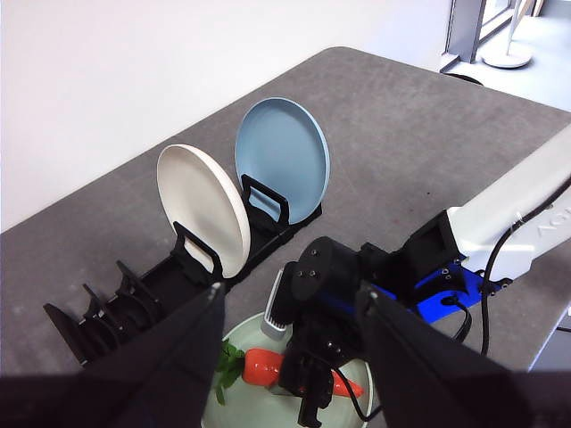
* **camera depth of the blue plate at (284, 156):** 0.651m.
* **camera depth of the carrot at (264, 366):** 0.477m.
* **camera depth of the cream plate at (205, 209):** 0.598m.
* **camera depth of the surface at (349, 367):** 0.494m.
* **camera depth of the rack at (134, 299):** 0.575m.
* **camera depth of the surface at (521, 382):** 0.056m.
